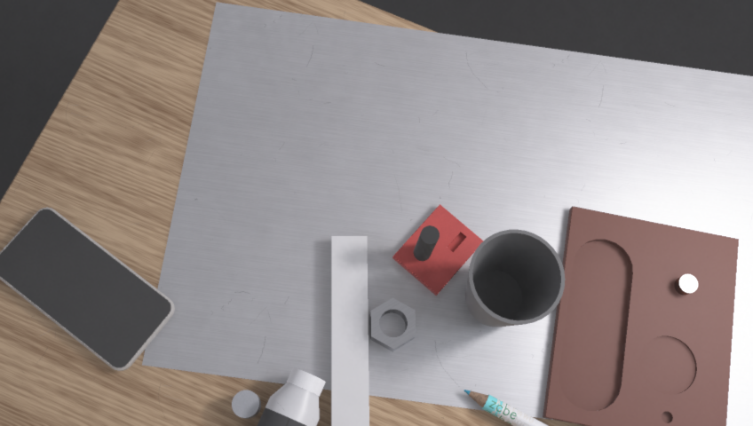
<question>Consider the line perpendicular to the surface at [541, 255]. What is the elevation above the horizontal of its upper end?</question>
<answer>about 7 deg</answer>
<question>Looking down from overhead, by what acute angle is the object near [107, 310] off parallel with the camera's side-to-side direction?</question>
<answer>about 37 deg</answer>
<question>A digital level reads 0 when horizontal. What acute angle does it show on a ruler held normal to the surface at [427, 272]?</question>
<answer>about 90 deg</answer>
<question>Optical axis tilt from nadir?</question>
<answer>about 16 deg</answer>
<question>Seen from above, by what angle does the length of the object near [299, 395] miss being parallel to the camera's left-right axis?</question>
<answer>about 67 deg</answer>
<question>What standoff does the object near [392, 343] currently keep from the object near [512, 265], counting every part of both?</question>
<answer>about 2 inches</answer>
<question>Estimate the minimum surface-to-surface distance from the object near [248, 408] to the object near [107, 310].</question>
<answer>about 4 inches</answer>
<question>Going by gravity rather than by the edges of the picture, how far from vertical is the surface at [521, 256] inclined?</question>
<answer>about 7 deg</answer>
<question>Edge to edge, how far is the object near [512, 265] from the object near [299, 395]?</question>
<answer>about 5 inches</answer>
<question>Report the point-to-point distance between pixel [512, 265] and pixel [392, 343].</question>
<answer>about 5 inches</answer>
